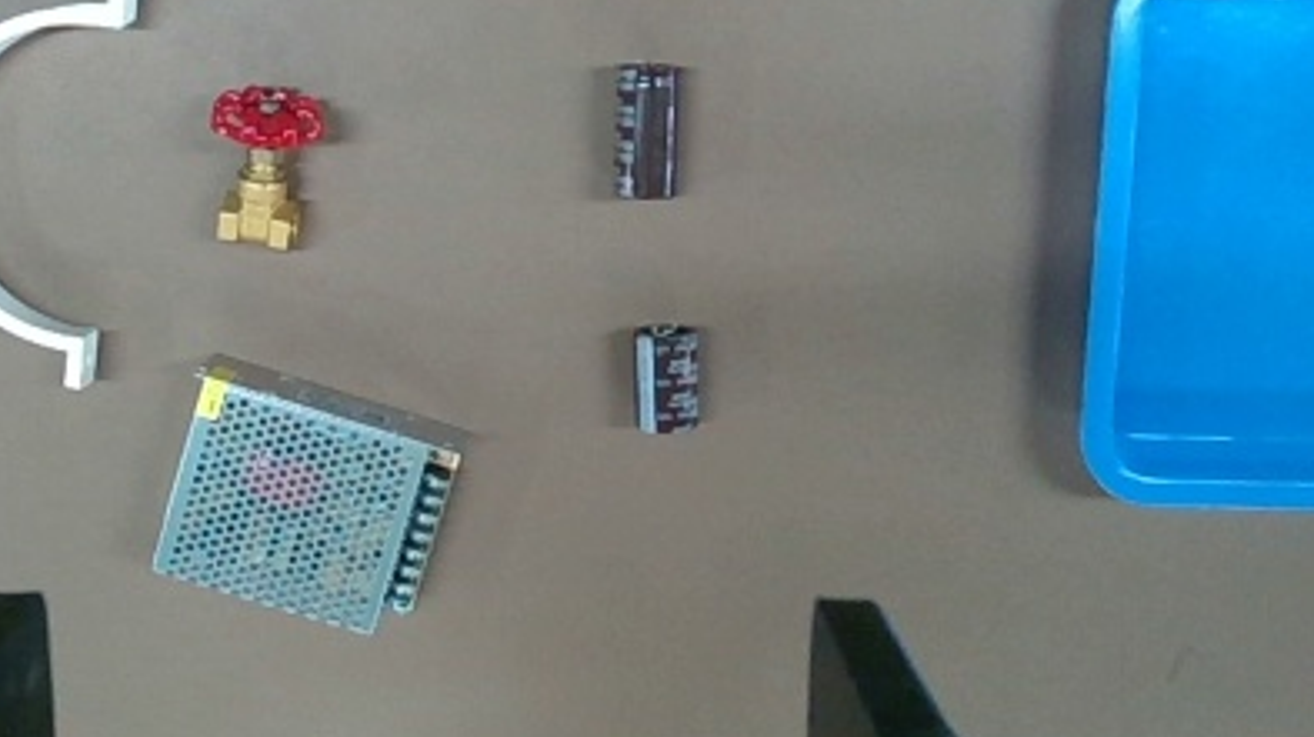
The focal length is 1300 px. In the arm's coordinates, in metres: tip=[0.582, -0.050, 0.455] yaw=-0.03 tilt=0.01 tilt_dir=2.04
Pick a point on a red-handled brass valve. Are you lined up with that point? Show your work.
Red-handled brass valve: pixel (275, 118)
Going straight down, the gripper lands at: (496, 235)
Error right in the picture ≈ -0.098 m
Error up in the picture ≈ 0.059 m
Picture right, in the arm's axes = (cos(yaw), sin(yaw)) = (cos(-0.03), sin(-0.03)) = (1.000, -0.030)
Picture up, in the arm's axes = (-sin(yaw), cos(yaw)) = (0.030, 1.000)
Move = error right × picture right + error up × picture up = -0.098 × (1.000, -0.030) + 0.059 × (0.030, 1.000) = (-0.096, 0.062) m
Target = tip + move = (0.582, -0.050) + (-0.096, 0.062) = (0.486, 0.012) m
Length of the move = √((-0.096)² + 0.062²) = 0.114 m
Lined up (within 0.02 m)? 0.114 ≥ 0.02, so no
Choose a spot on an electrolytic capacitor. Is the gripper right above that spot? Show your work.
Electrolytic capacitor: pixel (645, 168)
Going straight down, the gripper lands at: (496, 235)
Error right in the picture ≈ 0.069 m
Error up in the picture ≈ 0.032 m
Picture right, in the arm's axes = (cos(yaw), sin(yaw)) = (cos(-0.03), sin(-0.03)) = (1.000, -0.030)
Picture up, in the arm's axes = (-sin(yaw), cos(yaw)) = (0.030, 1.000)
Move = error right × picture right + error up × picture up = 0.069 × (1.000, -0.030) + 0.032 × (0.030, 1.000) = (0.070, 0.030) m
Target = tip + move = (0.582, -0.050) + (0.070, 0.030) = (0.652, -0.020) m
Length of the move = √(0.070² + 0.030²) = 0.076 m
Lined up (within 0.02 m)? 0.076 ≥ 0.02, so no
